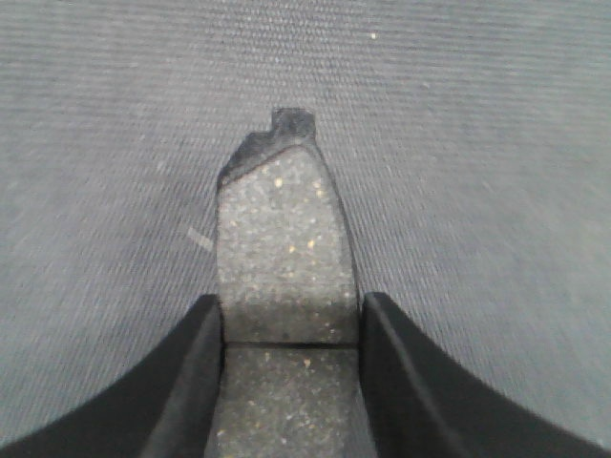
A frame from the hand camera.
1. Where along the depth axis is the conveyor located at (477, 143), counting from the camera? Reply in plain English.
Approximately 16.7 centimeters.
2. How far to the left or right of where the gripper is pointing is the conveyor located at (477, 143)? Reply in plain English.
Best guess: 6.5 centimeters right.
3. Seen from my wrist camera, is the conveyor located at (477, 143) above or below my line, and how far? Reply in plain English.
Looks like 3.2 centimeters up.
